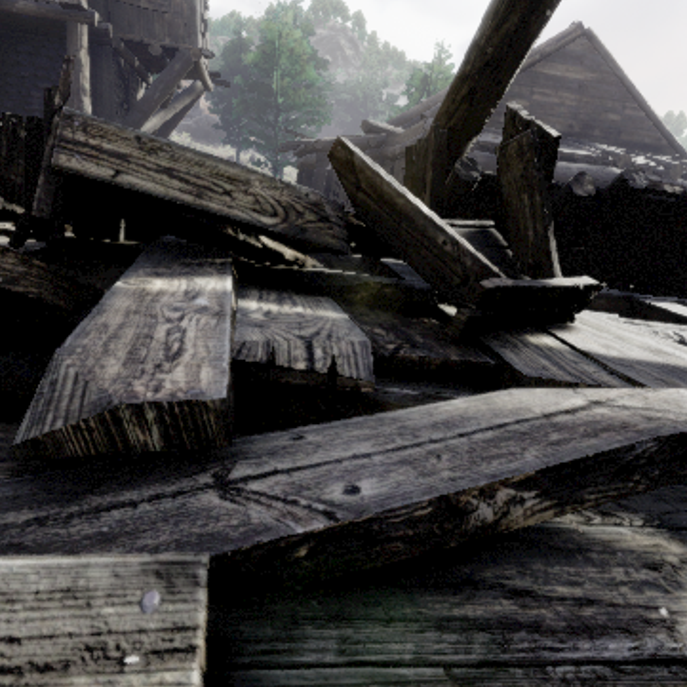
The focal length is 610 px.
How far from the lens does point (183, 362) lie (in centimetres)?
132

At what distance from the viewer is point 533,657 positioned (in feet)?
2.89

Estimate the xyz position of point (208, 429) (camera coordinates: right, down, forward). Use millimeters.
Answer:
(-247, 161, 1128)

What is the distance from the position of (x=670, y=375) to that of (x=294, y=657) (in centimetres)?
164

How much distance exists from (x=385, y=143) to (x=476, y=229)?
61.2 feet

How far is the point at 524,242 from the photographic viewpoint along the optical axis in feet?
10.1

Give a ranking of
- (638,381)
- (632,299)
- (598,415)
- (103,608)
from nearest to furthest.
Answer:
(103,608)
(598,415)
(638,381)
(632,299)

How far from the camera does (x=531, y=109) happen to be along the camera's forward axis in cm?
1764

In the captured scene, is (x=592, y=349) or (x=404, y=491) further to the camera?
(x=592, y=349)

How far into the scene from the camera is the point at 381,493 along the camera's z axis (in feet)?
3.35

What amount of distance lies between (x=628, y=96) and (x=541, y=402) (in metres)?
19.9

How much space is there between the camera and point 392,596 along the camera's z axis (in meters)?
0.99

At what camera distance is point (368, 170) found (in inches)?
101

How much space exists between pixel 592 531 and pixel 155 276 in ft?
5.28

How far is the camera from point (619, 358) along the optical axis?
2.12 meters

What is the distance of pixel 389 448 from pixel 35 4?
15.4m

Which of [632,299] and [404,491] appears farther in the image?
[632,299]

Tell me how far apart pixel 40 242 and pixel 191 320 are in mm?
1568

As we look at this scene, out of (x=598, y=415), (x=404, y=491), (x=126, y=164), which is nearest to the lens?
(x=404, y=491)

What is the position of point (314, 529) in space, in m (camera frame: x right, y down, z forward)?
(-0.04, 0.29, 0.94)

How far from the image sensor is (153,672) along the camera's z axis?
59cm

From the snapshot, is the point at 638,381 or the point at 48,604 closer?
the point at 48,604

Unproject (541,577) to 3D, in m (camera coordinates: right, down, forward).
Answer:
(0.37, 0.44, 1.09)
